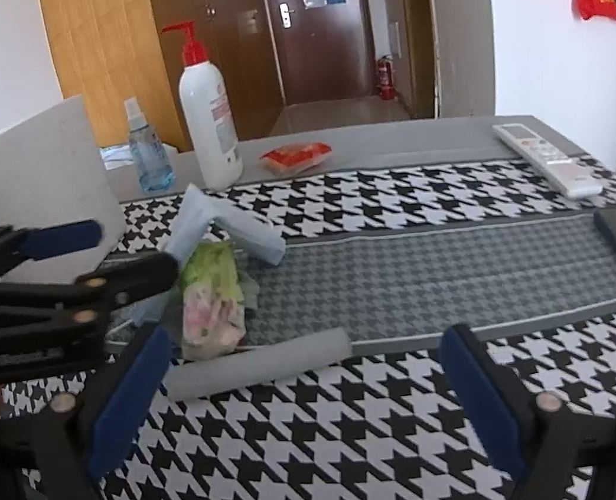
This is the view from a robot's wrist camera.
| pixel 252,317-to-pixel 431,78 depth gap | 216.5 cm |
